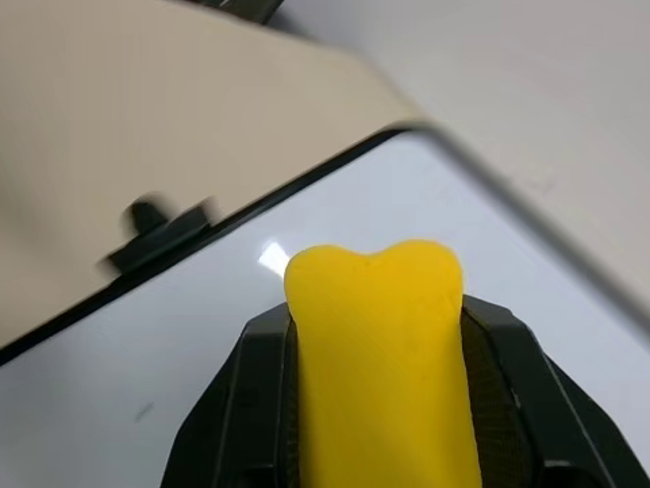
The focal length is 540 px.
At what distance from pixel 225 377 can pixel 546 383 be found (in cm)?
4.4

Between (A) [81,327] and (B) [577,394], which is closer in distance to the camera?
(B) [577,394]

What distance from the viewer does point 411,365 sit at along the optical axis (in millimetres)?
88

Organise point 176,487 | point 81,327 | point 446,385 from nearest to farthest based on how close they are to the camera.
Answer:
point 176,487 → point 446,385 → point 81,327

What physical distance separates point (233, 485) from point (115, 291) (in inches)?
3.39

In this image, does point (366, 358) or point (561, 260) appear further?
point (561, 260)

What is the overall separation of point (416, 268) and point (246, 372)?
3.9 centimetres

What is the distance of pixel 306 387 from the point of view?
8.6 centimetres

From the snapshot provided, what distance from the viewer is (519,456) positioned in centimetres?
6.3

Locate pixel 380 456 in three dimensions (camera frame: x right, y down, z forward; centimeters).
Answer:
(0.9, 3.3, 8.1)

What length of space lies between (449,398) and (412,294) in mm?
19

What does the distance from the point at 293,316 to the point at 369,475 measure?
1.13 inches

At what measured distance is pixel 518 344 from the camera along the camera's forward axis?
7.9 centimetres

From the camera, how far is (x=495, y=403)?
2.86 inches

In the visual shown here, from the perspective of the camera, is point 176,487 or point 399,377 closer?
point 176,487

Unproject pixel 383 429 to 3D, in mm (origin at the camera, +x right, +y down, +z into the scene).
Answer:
(9, 30, 84)

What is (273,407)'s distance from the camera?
0.222 feet

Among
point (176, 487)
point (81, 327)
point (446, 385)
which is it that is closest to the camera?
point (176, 487)

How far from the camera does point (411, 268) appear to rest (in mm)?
97

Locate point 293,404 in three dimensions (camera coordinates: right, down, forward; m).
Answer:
(-0.004, 0.023, 0.076)

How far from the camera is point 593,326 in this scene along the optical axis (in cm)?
12.7

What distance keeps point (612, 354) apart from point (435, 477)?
0.07m

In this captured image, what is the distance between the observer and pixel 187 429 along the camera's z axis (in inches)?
2.60
